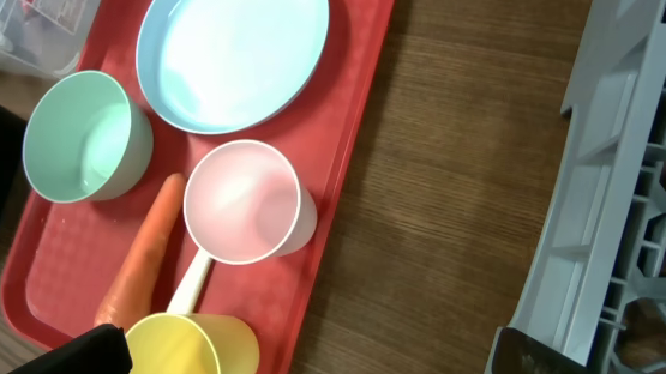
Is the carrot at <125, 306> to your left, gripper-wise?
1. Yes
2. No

1

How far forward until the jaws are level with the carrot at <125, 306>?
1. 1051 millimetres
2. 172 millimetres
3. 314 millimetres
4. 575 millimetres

2

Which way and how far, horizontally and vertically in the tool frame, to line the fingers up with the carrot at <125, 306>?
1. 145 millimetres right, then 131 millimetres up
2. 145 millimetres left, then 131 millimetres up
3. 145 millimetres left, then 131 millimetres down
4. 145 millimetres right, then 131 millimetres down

3

